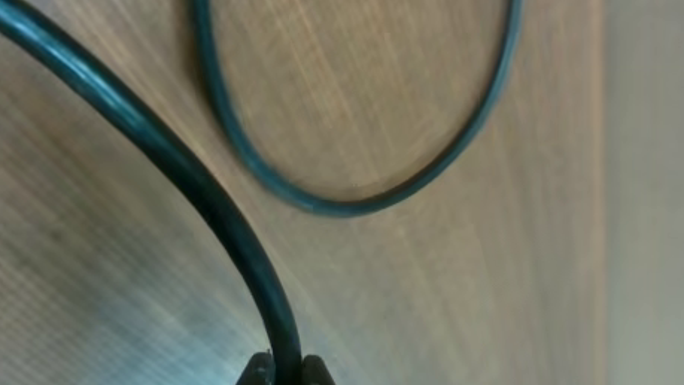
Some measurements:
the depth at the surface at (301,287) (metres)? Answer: Depth: 0.163 m.
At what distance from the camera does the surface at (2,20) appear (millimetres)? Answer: The depth is 76 mm.
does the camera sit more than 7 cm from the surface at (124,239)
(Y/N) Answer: Y
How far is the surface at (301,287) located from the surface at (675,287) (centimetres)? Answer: They're about 34.7 cm apart.
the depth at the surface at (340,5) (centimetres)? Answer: Around 14.8 cm.
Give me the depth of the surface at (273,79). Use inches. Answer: Approximately 5.4 in.
